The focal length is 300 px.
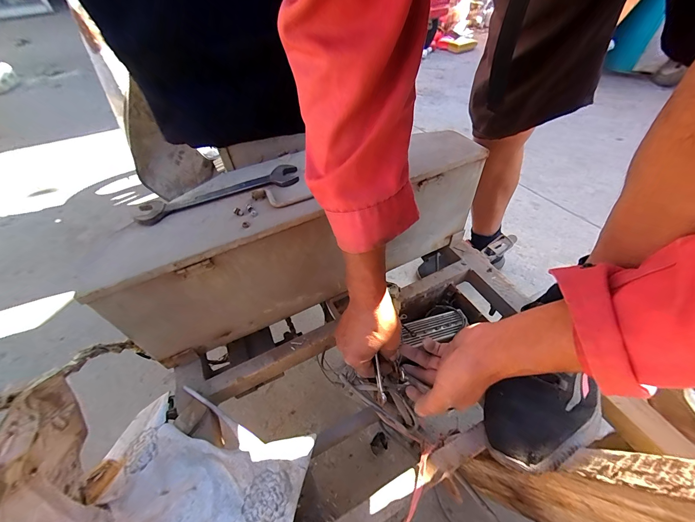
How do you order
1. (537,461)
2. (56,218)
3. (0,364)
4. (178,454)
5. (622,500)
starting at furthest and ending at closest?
(56,218)
(0,364)
(178,454)
(537,461)
(622,500)

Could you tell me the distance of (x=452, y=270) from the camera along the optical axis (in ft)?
1.786

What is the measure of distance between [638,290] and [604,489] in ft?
0.592

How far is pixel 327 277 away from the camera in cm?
47.2

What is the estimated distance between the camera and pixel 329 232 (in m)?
0.416

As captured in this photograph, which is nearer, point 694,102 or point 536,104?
point 694,102

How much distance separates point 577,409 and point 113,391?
2.841 ft

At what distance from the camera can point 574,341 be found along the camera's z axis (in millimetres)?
241

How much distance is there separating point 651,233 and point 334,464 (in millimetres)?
636

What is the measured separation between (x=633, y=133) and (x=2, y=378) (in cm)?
235.0

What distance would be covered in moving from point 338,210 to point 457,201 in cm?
27.2

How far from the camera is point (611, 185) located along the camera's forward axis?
114.3 cm

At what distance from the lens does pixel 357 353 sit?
0.374m

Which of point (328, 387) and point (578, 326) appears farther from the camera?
point (328, 387)

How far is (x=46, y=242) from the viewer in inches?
33.35

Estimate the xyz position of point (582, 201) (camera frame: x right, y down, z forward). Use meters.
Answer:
(0.879, -0.221, 1.116)

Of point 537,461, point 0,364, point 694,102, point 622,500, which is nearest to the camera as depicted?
point 694,102

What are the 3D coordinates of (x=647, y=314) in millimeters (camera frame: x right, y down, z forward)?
(210, 38, 208)

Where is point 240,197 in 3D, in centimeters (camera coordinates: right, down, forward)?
(-14.7, -8.7, 40.9)

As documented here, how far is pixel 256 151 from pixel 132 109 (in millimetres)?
392

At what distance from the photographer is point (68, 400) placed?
0.255 metres

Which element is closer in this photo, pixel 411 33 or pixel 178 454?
pixel 411 33

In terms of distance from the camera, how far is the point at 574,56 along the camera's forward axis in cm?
39.4
